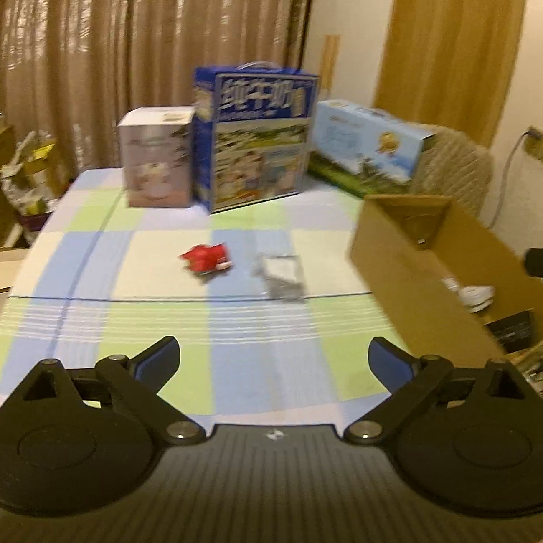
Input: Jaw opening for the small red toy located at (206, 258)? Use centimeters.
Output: roughly 4.5cm
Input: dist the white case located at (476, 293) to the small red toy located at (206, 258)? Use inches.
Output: roughly 16.9in
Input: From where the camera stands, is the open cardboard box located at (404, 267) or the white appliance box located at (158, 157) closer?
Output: the open cardboard box
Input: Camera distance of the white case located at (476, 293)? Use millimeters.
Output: roughly 429mm
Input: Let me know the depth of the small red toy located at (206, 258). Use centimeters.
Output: roughly 44.6cm
